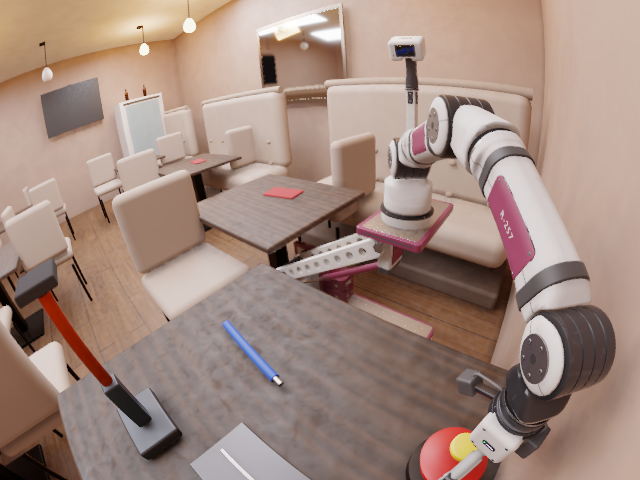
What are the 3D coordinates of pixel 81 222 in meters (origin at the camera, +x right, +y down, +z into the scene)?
(-4.175, -0.306, 3.769)

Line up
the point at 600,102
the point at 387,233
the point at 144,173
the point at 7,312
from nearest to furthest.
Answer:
1. the point at 600,102
2. the point at 387,233
3. the point at 7,312
4. the point at 144,173

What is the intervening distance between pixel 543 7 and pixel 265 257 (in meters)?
3.157

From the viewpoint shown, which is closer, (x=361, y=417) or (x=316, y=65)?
(x=361, y=417)

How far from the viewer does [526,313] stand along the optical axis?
191mm

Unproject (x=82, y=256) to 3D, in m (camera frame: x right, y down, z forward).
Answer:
(-2.966, 0.206, 2.697)

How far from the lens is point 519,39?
154.6 cm

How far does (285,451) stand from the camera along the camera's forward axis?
406 mm

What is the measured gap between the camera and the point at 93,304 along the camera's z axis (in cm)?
192.1

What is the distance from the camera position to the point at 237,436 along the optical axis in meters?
0.424

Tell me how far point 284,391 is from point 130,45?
6.569 metres

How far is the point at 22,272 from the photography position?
2.420m

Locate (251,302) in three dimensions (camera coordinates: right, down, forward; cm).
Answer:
(-19.2, 17.5, 77.2)

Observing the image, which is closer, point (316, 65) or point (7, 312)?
point (7, 312)

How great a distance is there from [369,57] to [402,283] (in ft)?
7.480

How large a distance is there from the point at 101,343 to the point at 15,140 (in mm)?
4745

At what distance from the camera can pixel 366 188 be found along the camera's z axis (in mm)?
1939

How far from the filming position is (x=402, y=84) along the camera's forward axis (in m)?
1.810

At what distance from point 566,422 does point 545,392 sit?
0.163 meters

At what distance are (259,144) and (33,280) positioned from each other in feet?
10.007

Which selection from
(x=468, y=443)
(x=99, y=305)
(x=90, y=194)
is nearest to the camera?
(x=468, y=443)

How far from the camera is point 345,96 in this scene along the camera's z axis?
211.6cm

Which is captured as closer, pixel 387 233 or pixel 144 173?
pixel 387 233
